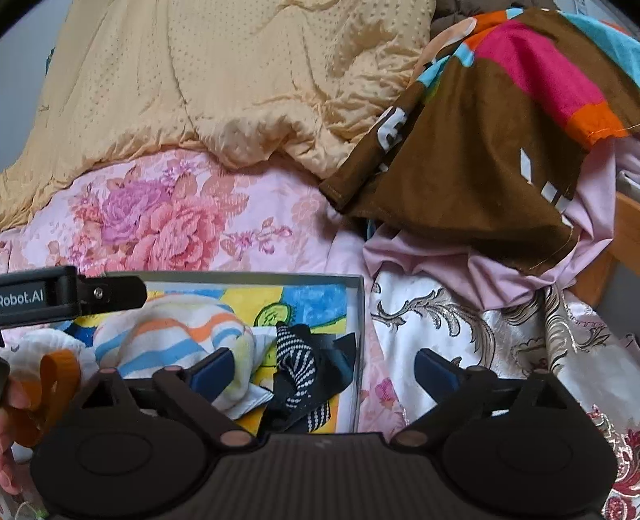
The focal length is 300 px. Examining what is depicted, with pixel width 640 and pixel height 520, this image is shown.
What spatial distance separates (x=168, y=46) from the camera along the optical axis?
1.712ft

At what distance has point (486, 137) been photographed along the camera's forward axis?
0.626 feet

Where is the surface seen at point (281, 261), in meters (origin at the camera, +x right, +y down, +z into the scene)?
(-0.046, 0.002, 0.364)

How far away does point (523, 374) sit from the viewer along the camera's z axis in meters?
0.149

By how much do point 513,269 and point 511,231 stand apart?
31 millimetres

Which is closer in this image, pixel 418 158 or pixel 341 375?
pixel 341 375

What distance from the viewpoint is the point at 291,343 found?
0.734ft

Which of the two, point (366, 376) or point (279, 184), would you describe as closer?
point (366, 376)

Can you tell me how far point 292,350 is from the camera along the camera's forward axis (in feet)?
0.653

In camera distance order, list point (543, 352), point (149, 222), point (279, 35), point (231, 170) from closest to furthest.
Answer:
point (543, 352) < point (149, 222) < point (231, 170) < point (279, 35)

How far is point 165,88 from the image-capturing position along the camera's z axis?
509 mm

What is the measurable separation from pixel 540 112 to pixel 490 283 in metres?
0.157

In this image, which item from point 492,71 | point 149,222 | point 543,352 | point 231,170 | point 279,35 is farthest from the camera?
point 279,35

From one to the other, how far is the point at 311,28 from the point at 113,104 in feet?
1.564

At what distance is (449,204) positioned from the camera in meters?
0.225

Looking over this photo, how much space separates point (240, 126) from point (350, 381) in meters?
0.348

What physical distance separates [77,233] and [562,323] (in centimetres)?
60.8

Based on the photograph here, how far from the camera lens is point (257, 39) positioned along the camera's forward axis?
557mm

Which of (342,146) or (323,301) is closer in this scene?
(323,301)

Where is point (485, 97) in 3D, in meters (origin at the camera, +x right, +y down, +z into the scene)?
(0.136, -0.138, 0.195)

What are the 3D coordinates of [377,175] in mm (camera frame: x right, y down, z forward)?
(67, -99, 336)

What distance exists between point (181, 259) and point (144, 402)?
1.130 feet

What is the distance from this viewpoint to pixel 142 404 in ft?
0.221
